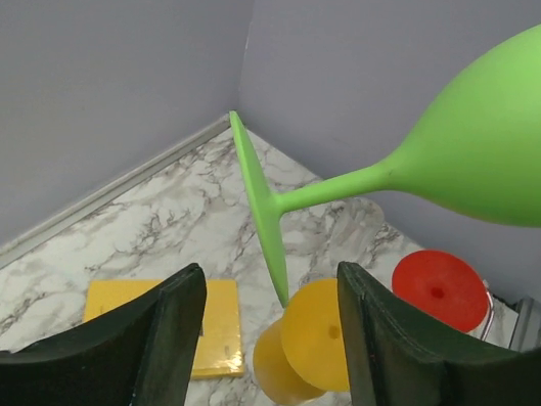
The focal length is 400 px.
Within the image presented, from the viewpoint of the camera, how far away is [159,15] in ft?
2.030

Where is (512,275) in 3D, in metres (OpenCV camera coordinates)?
(0.478, 0.143, 0.758)

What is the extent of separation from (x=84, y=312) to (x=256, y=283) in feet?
0.845

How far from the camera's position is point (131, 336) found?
0.082 metres

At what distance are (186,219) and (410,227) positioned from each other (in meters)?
0.469

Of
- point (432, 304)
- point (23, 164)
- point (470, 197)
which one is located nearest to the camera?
point (470, 197)

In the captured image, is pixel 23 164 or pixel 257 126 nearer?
pixel 23 164

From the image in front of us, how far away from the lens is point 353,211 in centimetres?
82.0

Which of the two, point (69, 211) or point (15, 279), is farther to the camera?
point (69, 211)

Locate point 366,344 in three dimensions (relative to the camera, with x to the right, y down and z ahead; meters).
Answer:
(0.024, 0.035, 0.097)

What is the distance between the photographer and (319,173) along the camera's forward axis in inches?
36.48

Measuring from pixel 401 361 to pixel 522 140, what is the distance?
0.316ft

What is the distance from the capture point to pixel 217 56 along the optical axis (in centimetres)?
79.4

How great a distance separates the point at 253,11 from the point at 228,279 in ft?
1.712

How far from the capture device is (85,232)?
660 mm

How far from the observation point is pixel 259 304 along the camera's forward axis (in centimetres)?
63.8

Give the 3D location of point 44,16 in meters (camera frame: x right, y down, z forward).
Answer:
(-0.262, -0.215, 0.484)

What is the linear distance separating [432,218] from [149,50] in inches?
23.81

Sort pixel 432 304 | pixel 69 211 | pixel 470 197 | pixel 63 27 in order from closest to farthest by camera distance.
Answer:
pixel 470 197
pixel 432 304
pixel 63 27
pixel 69 211

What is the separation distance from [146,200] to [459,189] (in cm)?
65.3

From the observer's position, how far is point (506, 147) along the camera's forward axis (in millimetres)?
129

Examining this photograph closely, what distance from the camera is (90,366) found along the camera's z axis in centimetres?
6.5
